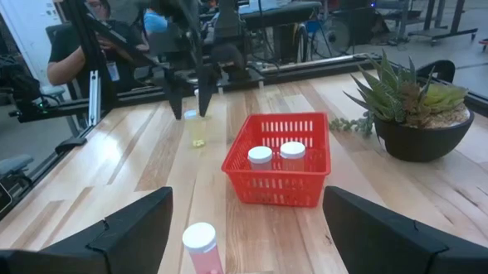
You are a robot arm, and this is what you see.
Say the depth of the white cap at pixel (199, 239).
(A) 13.3 inches (B) 8.1 inches (C) 36.1 inches (D) 21.9 inches
B
How big is the sideways gap from the hand to the white cap at pixel (199, 239), and which way?
(A) 1.1 inches to the right (B) 1.1 inches to the left
B
From the hand camera, give the white cap at pixel (199, 239)'s vertical offset from the gripper centerline.
(A) 3.2 inches down (B) 3.2 inches up
A
How far must the jaws travel forward to reach the level of the pale translucent pill bottle at pixel (260, 153)?
(A) 7.1 inches (B) 12.5 inches (C) 39.5 inches (D) 22.3 inches
A
Is the pale translucent pill bottle at pixel (260, 153) to the gripper's left or to its right?
(A) right (B) left
A
